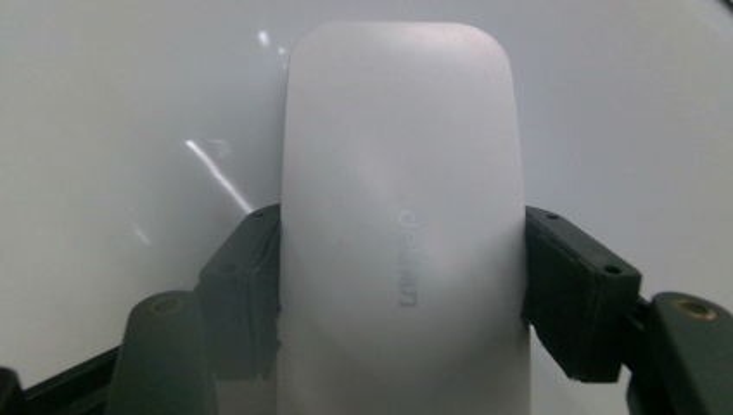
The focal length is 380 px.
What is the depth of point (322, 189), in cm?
8.8
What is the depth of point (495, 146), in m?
0.093
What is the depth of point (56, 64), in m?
0.126
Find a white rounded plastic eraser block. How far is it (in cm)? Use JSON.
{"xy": [403, 332], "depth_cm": 8.4}
